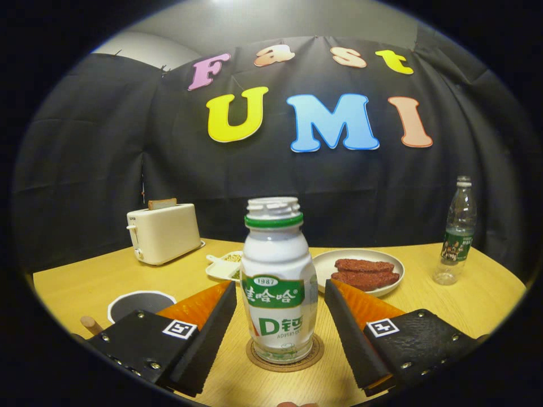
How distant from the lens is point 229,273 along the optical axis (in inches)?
14.72

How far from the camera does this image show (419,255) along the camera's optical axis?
0.36m

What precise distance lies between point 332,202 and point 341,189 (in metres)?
0.07

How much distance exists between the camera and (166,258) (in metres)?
0.46

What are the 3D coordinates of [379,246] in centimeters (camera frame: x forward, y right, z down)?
(64.8, 43.8, 19.8)

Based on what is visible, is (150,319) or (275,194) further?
(275,194)

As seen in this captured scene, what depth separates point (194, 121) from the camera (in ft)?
2.84

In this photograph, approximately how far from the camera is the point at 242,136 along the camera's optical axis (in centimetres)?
78.3

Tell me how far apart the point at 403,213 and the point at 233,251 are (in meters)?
0.66

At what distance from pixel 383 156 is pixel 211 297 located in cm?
75.3

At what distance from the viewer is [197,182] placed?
87.5 cm

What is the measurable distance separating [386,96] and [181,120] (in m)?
1.08

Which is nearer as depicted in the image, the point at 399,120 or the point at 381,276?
the point at 381,276

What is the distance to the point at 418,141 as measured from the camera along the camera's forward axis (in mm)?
553

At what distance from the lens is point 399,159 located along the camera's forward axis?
593mm

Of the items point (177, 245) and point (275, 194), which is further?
point (275, 194)

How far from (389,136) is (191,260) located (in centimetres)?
88.1

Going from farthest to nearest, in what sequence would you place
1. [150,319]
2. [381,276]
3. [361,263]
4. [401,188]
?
[401,188]
[361,263]
[381,276]
[150,319]

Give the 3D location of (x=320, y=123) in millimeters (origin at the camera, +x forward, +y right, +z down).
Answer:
(676, 194, -378)

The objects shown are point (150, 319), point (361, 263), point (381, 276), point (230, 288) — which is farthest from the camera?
point (361, 263)

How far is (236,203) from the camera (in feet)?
2.67

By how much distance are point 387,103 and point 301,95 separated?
389 millimetres

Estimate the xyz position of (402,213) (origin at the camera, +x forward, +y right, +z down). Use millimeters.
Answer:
(610, 522, 40)
